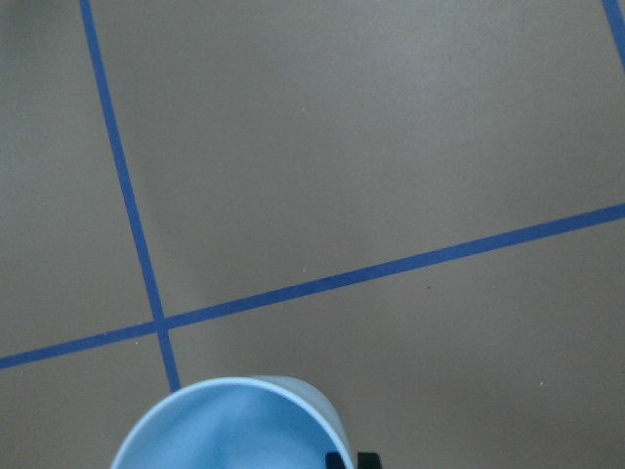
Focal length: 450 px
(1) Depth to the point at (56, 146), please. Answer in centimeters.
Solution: 40.1 cm
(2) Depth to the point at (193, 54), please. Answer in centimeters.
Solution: 37.8 cm
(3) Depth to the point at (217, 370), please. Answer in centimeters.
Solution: 36.4 cm
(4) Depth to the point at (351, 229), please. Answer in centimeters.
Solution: 34.7 cm
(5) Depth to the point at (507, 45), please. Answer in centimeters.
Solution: 32.9 cm
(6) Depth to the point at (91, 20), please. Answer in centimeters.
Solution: 39.9 cm
